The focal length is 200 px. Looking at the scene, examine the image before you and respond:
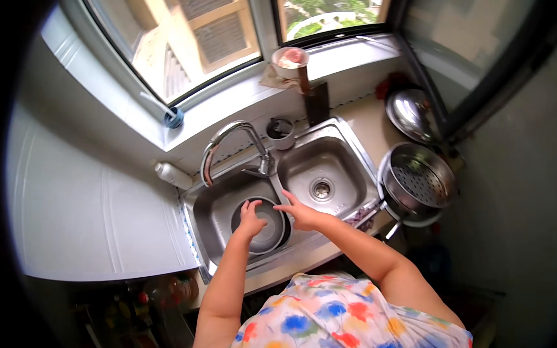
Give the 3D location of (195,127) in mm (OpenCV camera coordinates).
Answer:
(-291, -157, 628)

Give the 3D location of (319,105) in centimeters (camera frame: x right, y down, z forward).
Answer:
(15.5, -26.8, 72.7)

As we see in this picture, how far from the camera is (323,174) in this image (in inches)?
34.27

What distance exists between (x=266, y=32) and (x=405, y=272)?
733 mm

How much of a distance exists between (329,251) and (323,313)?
377 mm

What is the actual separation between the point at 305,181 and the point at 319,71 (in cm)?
47.0

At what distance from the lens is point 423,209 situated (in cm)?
49.9

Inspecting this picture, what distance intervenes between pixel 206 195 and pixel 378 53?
102.2 centimetres

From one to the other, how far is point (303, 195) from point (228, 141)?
40.1 cm

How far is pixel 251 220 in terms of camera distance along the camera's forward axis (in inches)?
20.84

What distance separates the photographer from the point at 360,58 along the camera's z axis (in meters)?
0.606

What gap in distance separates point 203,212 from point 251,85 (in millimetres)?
636

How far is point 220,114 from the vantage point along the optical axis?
0.623 meters

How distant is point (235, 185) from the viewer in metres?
0.933

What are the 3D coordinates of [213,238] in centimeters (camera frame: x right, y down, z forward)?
(-31.9, 30.9, 88.6)

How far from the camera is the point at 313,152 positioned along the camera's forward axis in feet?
2.475

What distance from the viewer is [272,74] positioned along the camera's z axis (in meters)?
0.627

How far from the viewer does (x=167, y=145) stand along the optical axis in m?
0.626
